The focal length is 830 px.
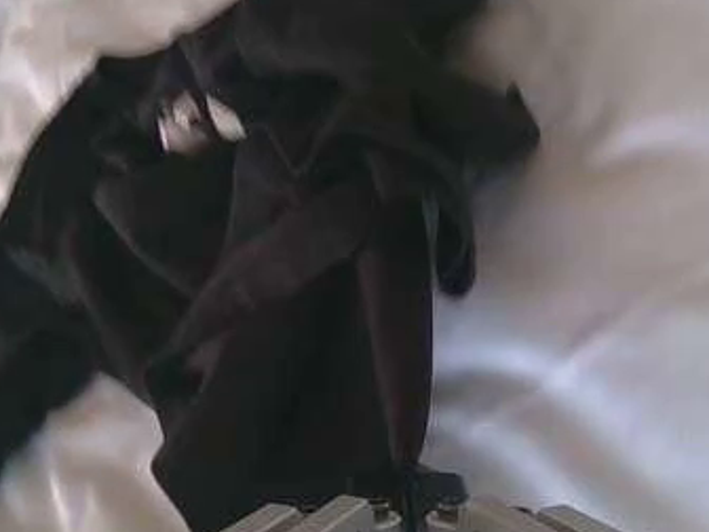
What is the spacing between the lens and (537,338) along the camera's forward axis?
10.40 inches

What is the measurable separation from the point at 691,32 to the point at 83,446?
0.340 m

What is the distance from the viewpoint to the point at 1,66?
1065 millimetres

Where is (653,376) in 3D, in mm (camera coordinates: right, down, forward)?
(83, 31, 229)

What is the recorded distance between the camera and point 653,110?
276 mm

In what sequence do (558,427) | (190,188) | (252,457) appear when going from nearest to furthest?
(558,427)
(252,457)
(190,188)

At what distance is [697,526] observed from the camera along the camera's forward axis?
20.2 centimetres

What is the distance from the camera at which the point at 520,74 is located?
338mm

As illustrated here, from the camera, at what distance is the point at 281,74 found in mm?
341

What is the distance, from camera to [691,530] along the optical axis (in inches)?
7.99

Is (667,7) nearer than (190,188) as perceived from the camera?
Yes

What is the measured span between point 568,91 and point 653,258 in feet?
0.293

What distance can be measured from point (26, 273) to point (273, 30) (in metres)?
0.315

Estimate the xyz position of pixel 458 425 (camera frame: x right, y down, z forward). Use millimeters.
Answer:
(34, 53, 271)

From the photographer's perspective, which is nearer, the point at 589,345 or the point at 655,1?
the point at 589,345

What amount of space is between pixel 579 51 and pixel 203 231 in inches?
7.62

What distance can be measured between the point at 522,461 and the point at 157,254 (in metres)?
0.234

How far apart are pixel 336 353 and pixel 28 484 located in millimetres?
251

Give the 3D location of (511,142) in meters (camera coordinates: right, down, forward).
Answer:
(0.057, -0.044, 0.300)

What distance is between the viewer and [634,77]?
28.9 centimetres

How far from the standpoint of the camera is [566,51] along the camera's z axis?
0.324m

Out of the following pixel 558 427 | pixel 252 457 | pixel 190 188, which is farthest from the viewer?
pixel 190 188
